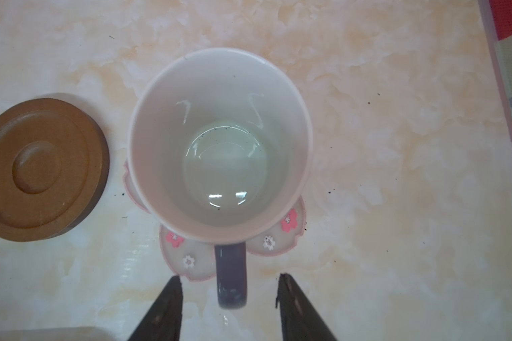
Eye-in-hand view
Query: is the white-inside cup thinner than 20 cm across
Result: yes
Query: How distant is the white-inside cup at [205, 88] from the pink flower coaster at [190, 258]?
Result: 12.1 cm
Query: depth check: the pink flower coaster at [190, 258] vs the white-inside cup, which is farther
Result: the pink flower coaster
